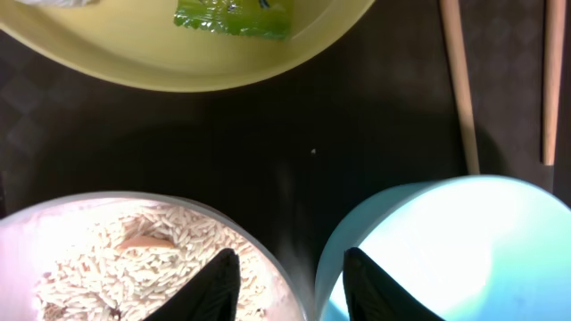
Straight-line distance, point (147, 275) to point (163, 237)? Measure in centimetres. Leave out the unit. 1.6
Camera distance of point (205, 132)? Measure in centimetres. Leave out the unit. 12.7
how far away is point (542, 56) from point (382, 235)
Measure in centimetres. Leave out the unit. 12.7
